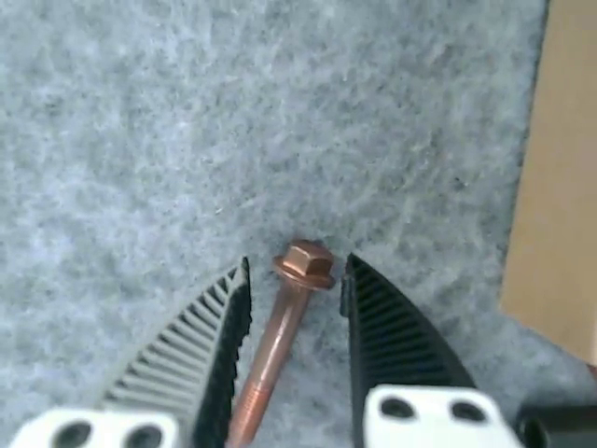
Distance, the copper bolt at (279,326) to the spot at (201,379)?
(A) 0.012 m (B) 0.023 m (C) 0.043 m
C
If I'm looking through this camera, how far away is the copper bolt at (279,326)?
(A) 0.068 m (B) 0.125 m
B
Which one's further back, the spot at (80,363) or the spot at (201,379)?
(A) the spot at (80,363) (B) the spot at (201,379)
A
